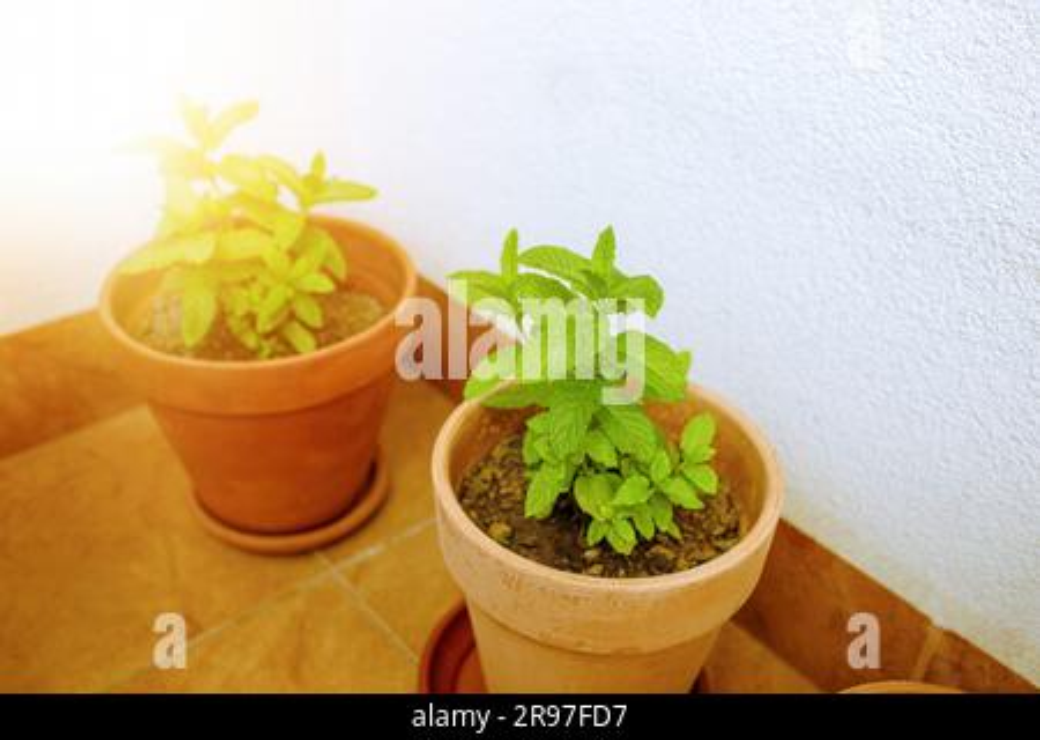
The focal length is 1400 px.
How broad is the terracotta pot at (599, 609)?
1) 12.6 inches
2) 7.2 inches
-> 2
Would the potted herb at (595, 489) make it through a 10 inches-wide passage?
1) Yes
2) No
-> 1
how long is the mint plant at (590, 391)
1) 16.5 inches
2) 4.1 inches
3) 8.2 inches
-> 3
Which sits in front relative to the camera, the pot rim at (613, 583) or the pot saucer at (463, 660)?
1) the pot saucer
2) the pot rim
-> 2
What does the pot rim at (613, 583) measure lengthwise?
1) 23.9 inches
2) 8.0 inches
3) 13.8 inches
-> 2
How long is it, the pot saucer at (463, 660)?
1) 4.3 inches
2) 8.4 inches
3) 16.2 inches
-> 2
